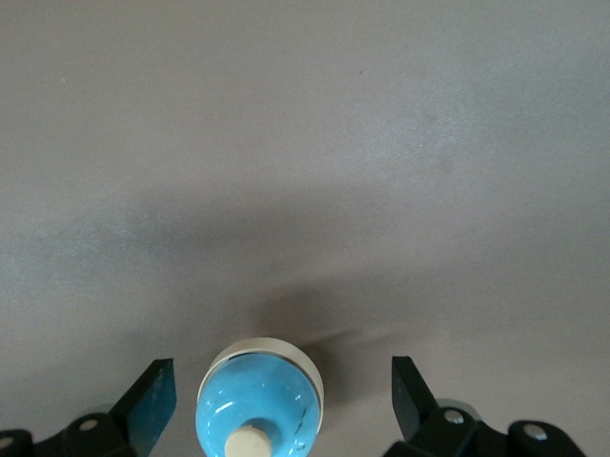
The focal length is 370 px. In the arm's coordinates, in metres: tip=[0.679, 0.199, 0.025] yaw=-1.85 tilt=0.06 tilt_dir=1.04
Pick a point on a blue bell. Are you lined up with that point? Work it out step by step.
Blue bell: at (258, 404)
Going straight down, the gripper lands at: (288, 342)
Offset right in the picture ≈ -0.010 m
Offset up in the picture ≈ -0.015 m
Picture right, in the arm's axes = (cos(yaw), sin(yaw)) = (cos(-1.85), sin(-1.85)) = (-0.276, -0.961)
Picture up, in the arm's axes = (-sin(yaw), cos(yaw)) = (0.961, -0.276)
Move = offset right * picture right + offset up * picture up = -0.010 * (-0.276, -0.961) + (-0.015) * (0.961, -0.276) = (-0.012, 0.014) m
New position = tip + move = (0.679, 0.199) + (-0.012, 0.014) = (0.667, 0.213) m
Length of the move = sqrt((-0.012)^2 + 0.014^2) = 0.018 m
Lined up (within 0.02 m)? 0.018 < 0.02, so yes
